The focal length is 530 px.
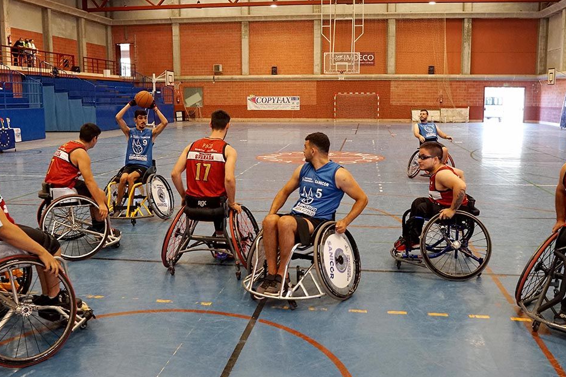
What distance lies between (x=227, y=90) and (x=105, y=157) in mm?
22178

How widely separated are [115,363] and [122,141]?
1785 centimetres

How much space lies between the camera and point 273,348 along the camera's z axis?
3.67 metres

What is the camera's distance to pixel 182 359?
138 inches

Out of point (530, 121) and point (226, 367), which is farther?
point (530, 121)

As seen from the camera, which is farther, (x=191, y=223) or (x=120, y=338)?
(x=191, y=223)

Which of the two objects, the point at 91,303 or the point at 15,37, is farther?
the point at 15,37

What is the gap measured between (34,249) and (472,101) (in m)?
34.0

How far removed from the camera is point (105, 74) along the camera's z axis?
3248 cm

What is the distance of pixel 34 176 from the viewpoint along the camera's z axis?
37.4ft

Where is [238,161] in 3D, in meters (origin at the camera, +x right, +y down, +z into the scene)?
(-1.15, -0.69, 13.67)

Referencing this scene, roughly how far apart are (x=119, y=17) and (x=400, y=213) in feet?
111

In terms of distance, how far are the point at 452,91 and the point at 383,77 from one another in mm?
4523

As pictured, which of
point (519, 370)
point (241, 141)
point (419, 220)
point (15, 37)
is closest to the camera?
point (519, 370)

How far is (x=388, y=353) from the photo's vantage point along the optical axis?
361 cm

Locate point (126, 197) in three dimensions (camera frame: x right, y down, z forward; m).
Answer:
(-2.26, 0.13, 7.72)

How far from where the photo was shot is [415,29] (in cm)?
3350

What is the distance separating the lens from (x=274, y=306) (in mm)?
4418

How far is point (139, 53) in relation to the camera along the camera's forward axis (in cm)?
3691

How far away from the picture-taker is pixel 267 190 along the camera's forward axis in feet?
31.6

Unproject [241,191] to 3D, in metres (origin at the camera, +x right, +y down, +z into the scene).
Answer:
(-0.76, 0.05, 9.65)

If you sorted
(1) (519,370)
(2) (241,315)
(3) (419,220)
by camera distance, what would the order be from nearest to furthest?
(1) (519,370) < (2) (241,315) < (3) (419,220)

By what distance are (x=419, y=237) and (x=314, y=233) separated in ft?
4.71
